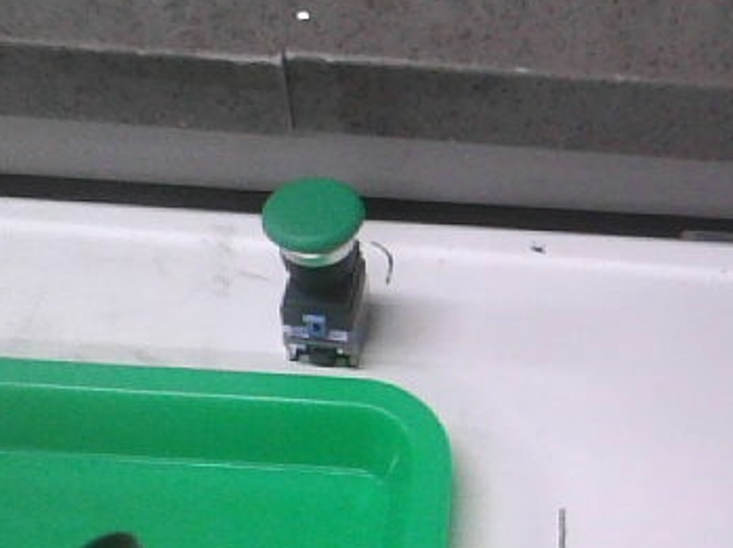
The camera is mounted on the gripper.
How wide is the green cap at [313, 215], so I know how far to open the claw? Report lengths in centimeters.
About 3.7 centimeters
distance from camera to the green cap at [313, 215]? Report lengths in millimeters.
About 384 millimeters
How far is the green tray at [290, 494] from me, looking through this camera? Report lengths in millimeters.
About 390 millimeters
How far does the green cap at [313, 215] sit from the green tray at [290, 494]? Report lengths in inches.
About 4.1 inches
